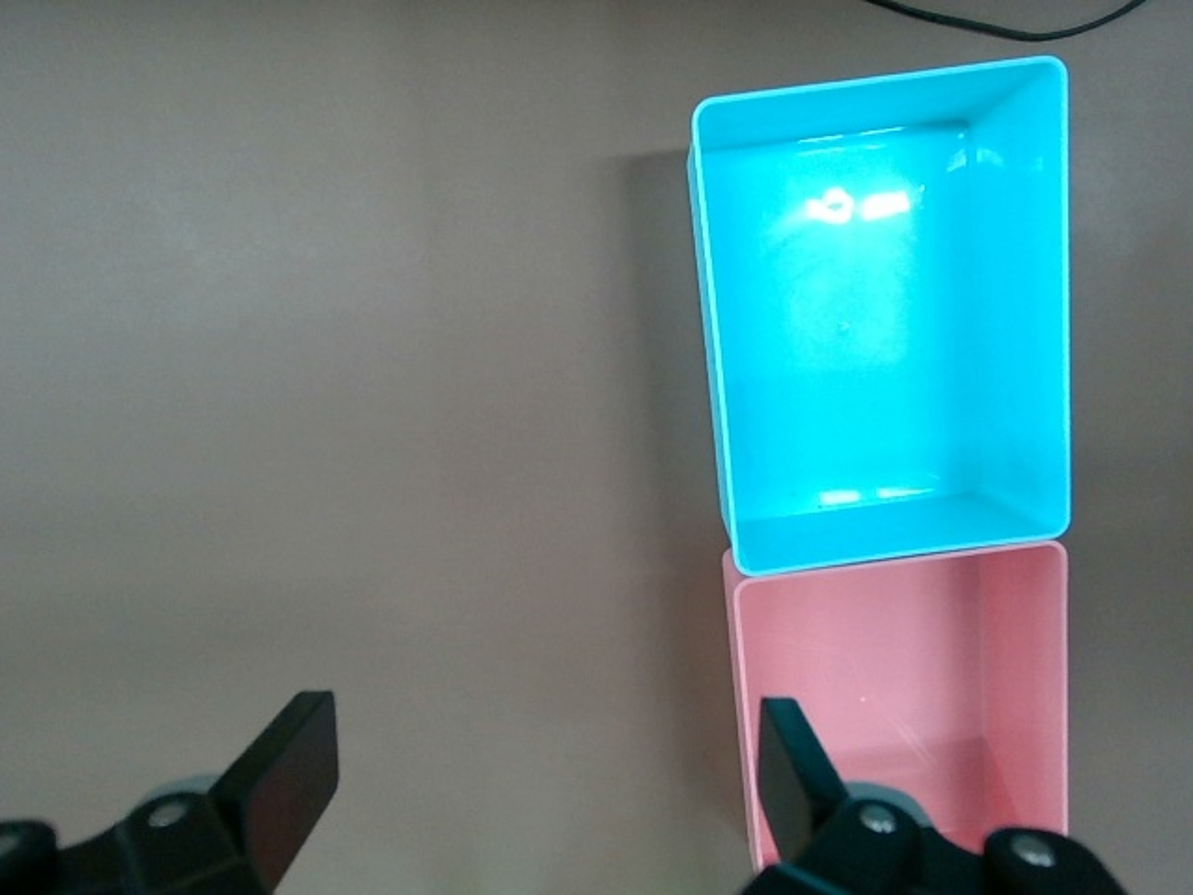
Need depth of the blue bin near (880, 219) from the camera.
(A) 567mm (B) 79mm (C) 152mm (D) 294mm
A
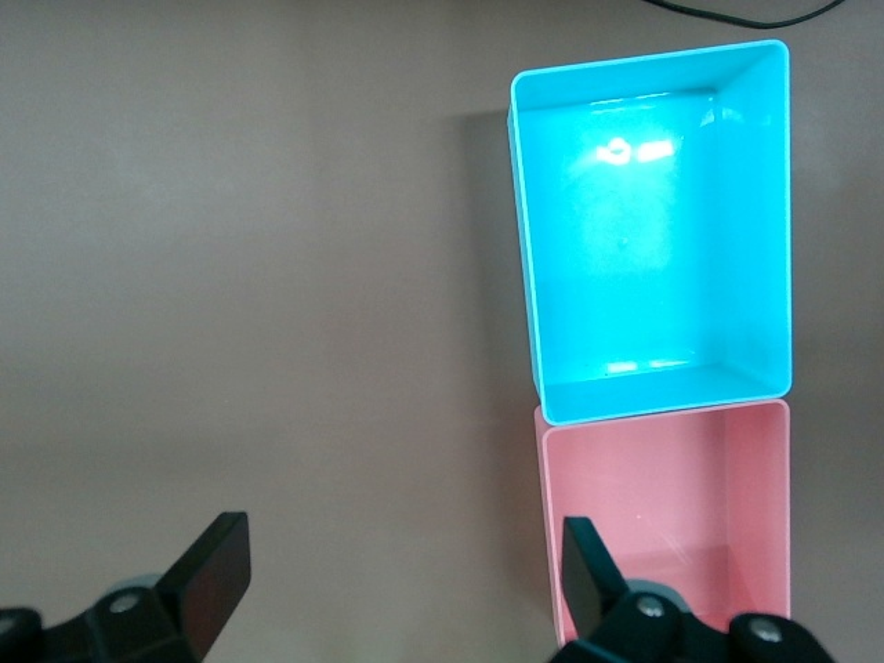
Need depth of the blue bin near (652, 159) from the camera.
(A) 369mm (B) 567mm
B
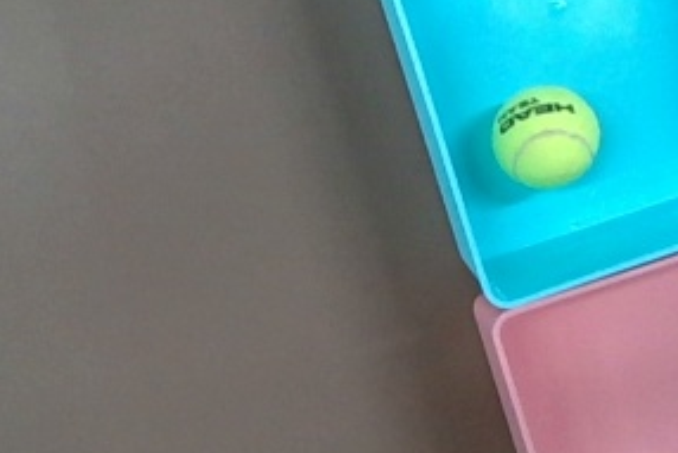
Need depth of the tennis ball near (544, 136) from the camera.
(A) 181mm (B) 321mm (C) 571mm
C
